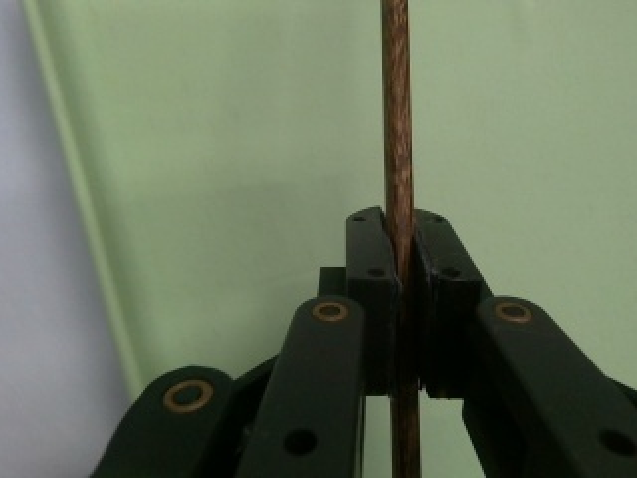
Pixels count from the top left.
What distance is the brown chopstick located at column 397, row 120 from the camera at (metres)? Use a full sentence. Looking through the camera, the brown chopstick located at column 397, row 120 is about 0.090 meters away.
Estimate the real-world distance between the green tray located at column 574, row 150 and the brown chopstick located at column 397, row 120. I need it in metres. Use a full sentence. The direct distance between the green tray located at column 574, row 150 and the brown chopstick located at column 397, row 120 works out to 0.129 meters.
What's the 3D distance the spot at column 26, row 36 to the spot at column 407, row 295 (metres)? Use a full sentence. A straight line from the spot at column 26, row 36 to the spot at column 407, row 295 would be 0.115 meters long.
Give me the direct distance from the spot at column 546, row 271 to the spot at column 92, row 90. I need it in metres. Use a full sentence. The estimated distance from the spot at column 92, row 90 to the spot at column 546, row 271 is 0.158 meters.
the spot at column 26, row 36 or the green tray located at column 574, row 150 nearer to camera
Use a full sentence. Of the two, the spot at column 26, row 36 and the green tray located at column 574, row 150, the one nearest the camera is the spot at column 26, row 36.
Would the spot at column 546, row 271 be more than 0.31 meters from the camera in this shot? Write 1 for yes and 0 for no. 0
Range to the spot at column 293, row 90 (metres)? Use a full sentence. Relative to the camera, the spot at column 293, row 90 sits at a depth of 0.134 meters.
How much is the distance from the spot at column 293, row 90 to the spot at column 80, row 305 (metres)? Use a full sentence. distance from the spot at column 293, row 90 to the spot at column 80, row 305 is roughly 0.083 meters
